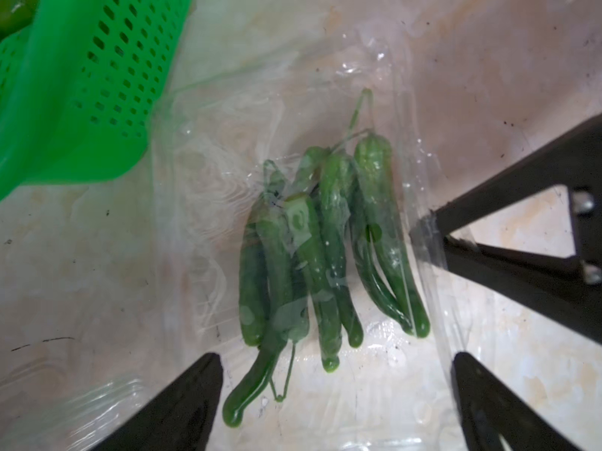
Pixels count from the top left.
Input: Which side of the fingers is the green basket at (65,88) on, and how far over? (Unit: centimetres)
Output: Approximately 11.7cm left.
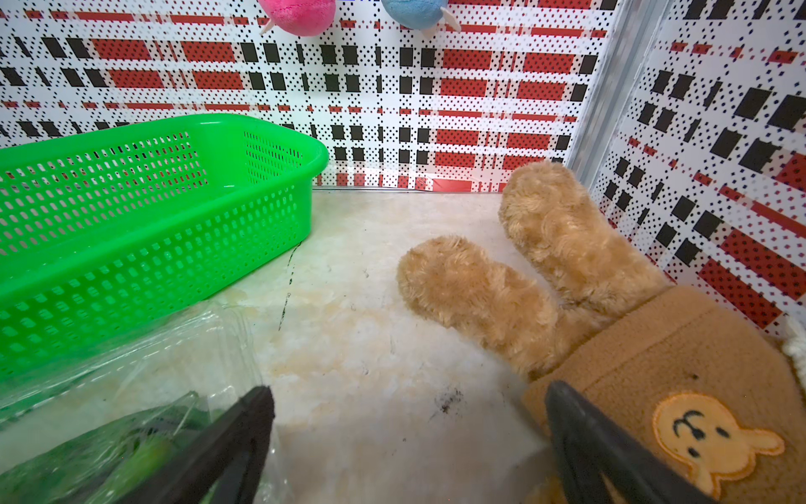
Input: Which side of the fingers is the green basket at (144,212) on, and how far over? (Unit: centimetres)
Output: Approximately 34.5cm left.
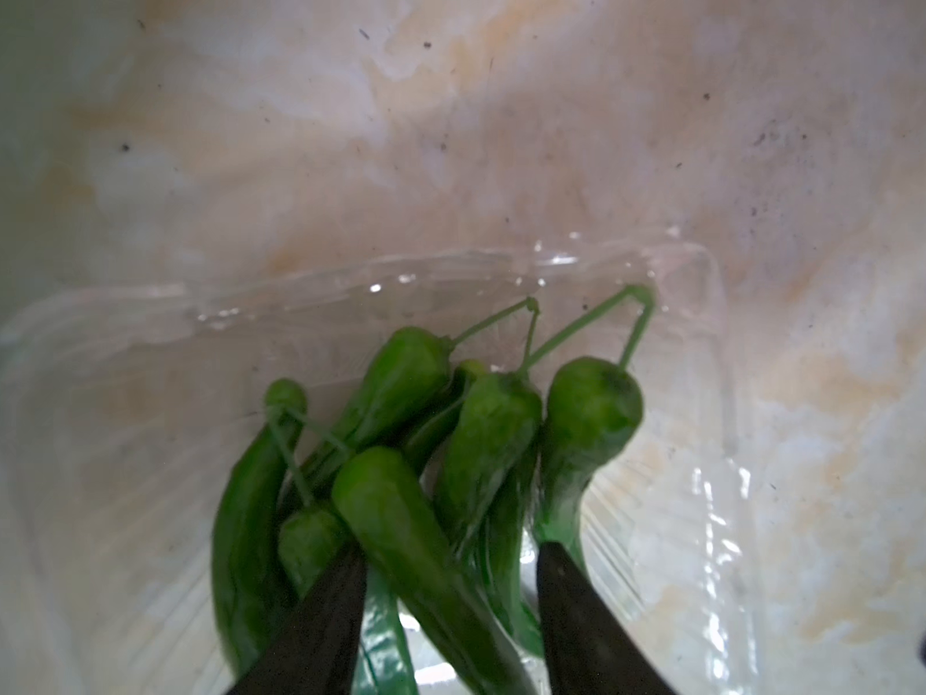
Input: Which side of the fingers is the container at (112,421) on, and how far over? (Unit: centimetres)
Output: Approximately 9.7cm left.
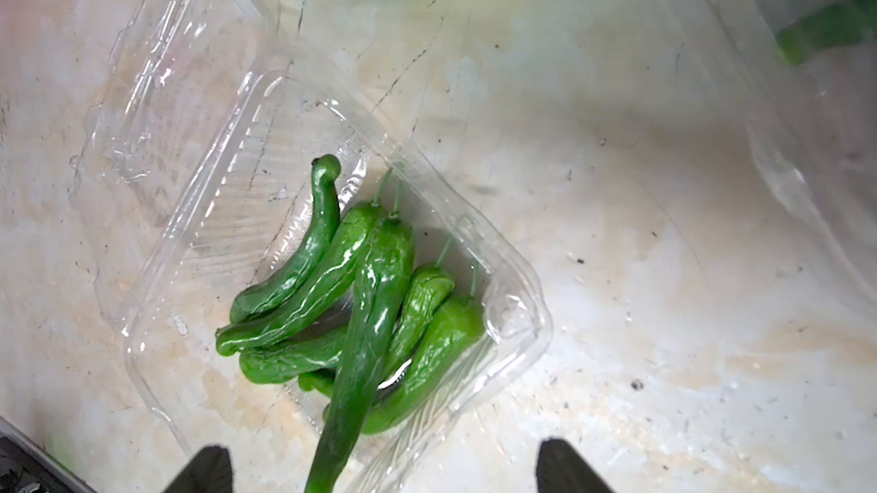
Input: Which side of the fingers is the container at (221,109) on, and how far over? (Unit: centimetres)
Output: Approximately 8.7cm left.
